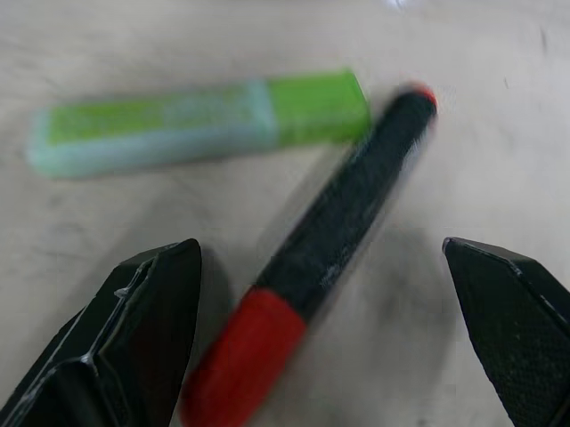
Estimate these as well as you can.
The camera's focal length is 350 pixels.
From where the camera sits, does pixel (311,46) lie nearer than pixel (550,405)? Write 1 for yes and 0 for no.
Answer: 0
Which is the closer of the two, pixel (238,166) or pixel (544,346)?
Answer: pixel (544,346)
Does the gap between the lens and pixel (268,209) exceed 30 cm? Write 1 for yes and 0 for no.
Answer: 0
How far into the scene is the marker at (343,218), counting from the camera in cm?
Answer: 9.4
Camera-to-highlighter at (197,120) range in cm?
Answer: 10.7
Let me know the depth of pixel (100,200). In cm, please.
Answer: 10.4
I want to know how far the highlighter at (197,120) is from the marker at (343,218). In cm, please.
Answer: 5.4
